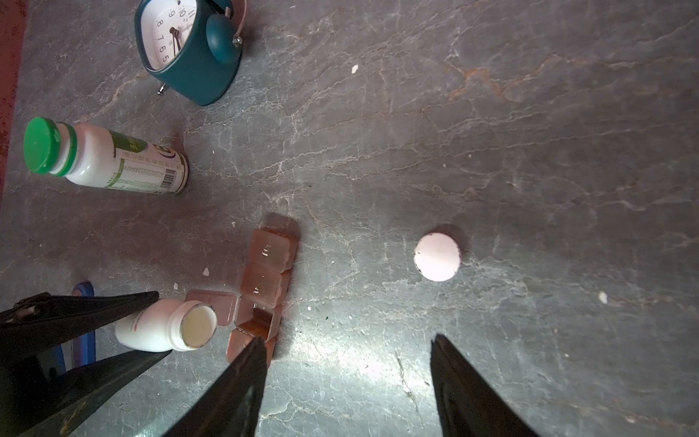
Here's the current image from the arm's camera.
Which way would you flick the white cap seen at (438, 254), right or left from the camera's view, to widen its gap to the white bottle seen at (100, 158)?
right
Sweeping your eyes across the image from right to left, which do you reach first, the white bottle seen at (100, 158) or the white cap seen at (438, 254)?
the white cap
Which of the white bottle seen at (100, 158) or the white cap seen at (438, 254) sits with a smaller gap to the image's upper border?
the white bottle
